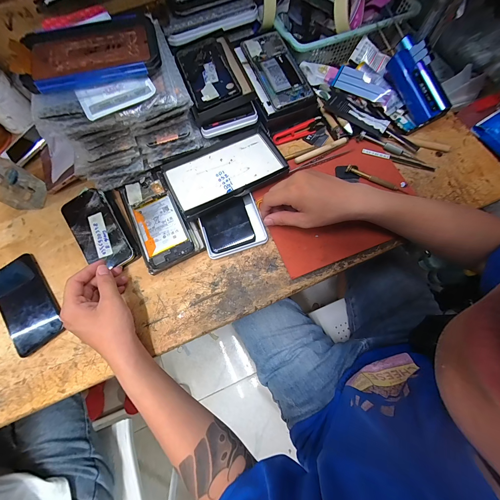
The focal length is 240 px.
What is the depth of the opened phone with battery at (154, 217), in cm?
39.3
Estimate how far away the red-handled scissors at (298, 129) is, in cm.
45.4
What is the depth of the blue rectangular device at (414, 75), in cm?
43.0
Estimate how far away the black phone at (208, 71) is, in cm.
40.8
